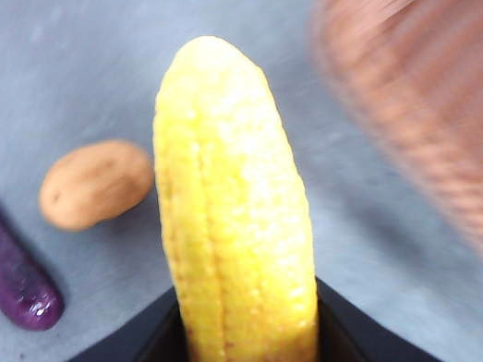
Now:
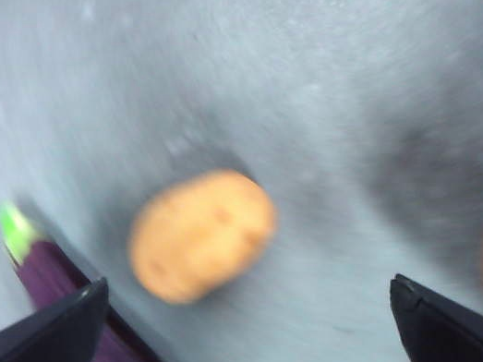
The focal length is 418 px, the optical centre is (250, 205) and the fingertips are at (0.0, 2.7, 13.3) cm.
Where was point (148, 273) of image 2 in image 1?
[49, 205]
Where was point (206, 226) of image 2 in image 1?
[97, 168]
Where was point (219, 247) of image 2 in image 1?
[105, 183]
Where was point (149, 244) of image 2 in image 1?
[54, 181]
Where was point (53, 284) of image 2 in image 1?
out of view
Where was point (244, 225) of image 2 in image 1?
[125, 171]
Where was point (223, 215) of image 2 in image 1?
[111, 163]
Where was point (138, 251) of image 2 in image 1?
[45, 191]
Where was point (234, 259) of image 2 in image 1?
[115, 195]
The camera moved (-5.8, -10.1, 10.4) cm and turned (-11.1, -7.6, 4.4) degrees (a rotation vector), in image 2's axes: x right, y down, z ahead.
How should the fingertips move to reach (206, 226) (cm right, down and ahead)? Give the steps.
Match in image 1: (97, 168)
Lens distortion: small
Corrected for the turn = (97, 168) rotated by (11.1, 7.6, -4.4) degrees = (148, 97)
Parallax in y = 97 - 226 = -129 px
Pixels from centre = 97 - 205 = -108 px
Depth = (focal length * move down - pixels from centre * move ahead) / parallax = (418 * (-10.1) - (-108) * 10.4) / (-129) = (-4221.8 - (-1123.2)) / (-129) = -3098.6 / (-129) = 24.0 cm
Right of the camera = (x - centre x) * depth / focal length = (206 - 250) * 24.0 / 418 = -2.5 cm
Down from the camera = (y - centre y) * depth / focal length = (226 - 205) * 24.0 / 418 = 1.2 cm
From the fingertips = (right, down, depth) - fingertips = (-2.5, 1.2, 24.0) - (0.0, 2.7, 13.3) = (-2.5, -1.5, 10.7) cm
If I closed now, would that point be between the fingertips? no
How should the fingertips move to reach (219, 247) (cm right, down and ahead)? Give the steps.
Match in image 1: (105, 183)
Lens distortion: small
Corrected for the turn = (105, 183) rotated by (11.1, 7.6, -4.4) degrees = (158, 111)
Parallax in y = 111 - 247 = -136 px
Pixels from centre = 111 - 205 = -94 px
Depth = (focal length * move down - pixels from centre * move ahead) / parallax = (418 * (-10.1) - (-94) * 10.4) / (-136) = (-4221.8 - (-977.6)) / (-136) = -3244.2 / (-136) = 23.9 cm
Right of the camera = (x - centre x) * depth / focal length = (219 - 250) * 23.9 / 418 = -1.8 cm
Down from the camera = (y - centre y) * depth / focal length = (247 - 205) * 23.9 / 418 = 2.4 cm
From the fingertips = (right, down, depth) - fingertips = (-1.8, 2.4, 23.9) - (0.0, 2.7, 13.3) = (-1.8, -0.3, 10.6) cm
If I closed now, would that point be between the fingertips? no
